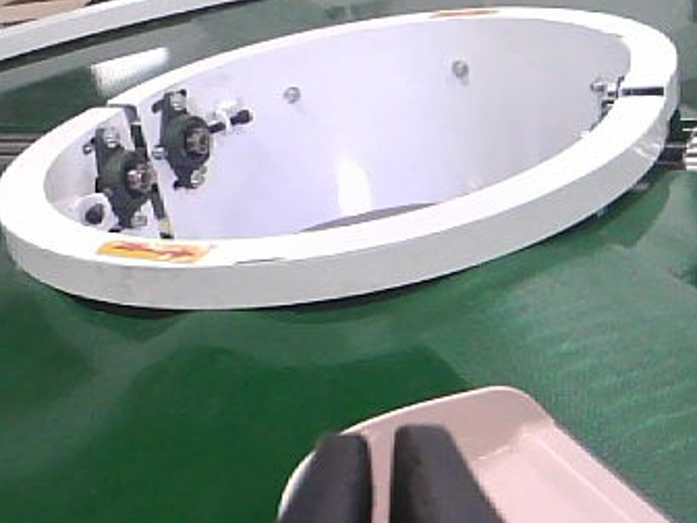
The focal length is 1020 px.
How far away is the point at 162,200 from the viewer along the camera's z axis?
1.082 m

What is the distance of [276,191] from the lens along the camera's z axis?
1.174 meters

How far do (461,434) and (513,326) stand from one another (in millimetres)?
131

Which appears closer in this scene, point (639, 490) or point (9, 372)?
point (639, 490)

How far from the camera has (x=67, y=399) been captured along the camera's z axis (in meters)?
0.606

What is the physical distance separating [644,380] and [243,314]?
0.259 m

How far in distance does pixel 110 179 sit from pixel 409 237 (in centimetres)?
43.6

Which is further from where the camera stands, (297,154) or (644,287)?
(297,154)

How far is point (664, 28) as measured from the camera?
110.6 cm

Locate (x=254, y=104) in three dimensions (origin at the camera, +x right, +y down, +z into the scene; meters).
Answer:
(-0.107, -0.177, 1.153)

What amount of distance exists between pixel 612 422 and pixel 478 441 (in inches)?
2.75

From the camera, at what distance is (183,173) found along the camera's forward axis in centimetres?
110.2

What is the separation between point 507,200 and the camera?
0.658 meters

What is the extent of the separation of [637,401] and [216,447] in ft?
0.705

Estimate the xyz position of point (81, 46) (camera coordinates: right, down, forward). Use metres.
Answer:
(-0.401, -0.323, 1.551)

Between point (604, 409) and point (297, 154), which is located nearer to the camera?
point (604, 409)

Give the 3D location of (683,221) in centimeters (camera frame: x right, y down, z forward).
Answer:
(22.1, -2.7, 67.3)

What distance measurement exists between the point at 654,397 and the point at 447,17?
724 millimetres

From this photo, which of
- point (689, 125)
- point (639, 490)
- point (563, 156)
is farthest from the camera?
point (689, 125)

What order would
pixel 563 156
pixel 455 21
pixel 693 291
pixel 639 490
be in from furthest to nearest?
1. pixel 455 21
2. pixel 563 156
3. pixel 693 291
4. pixel 639 490

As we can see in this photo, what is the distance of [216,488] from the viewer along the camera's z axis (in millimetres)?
504

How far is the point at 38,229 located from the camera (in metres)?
0.747

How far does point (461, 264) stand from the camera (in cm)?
65.3
